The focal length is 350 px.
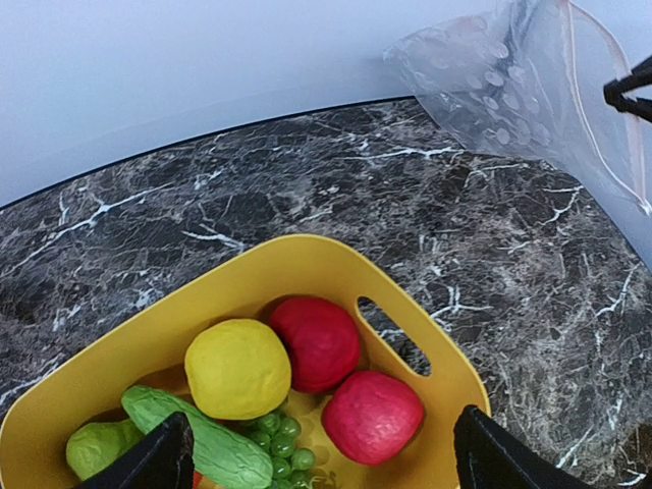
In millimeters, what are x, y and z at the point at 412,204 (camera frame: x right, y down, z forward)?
(122, -53, 438)

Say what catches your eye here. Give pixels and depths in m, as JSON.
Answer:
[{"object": "red balls", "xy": [373, 418], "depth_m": 0.221}, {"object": "yellow lemon", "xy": [237, 367], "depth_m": 0.211}, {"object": "green cucumber", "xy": [226, 450], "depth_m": 0.199}]

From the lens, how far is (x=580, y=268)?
397 millimetres

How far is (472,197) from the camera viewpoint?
1.496 ft

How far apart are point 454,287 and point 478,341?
0.068 meters

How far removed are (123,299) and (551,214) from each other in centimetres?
58.8

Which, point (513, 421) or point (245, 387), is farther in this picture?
point (513, 421)

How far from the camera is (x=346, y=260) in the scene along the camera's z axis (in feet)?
0.832

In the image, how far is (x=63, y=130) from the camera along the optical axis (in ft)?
1.307

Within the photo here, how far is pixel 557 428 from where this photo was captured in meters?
0.274

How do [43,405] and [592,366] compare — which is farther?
[592,366]

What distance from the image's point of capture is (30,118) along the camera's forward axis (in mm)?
355

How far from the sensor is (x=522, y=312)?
1.163 feet

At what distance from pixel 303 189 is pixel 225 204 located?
9.9cm

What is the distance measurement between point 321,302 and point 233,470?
0.145 meters

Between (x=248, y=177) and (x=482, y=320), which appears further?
(x=248, y=177)

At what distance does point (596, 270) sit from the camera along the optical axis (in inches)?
15.58

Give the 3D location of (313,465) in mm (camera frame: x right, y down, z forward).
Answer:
(-3, 168, 232)
